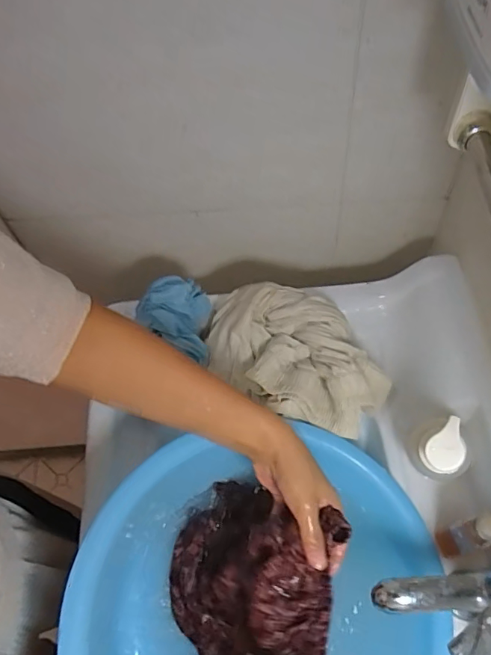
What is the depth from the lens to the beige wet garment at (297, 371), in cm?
58.9
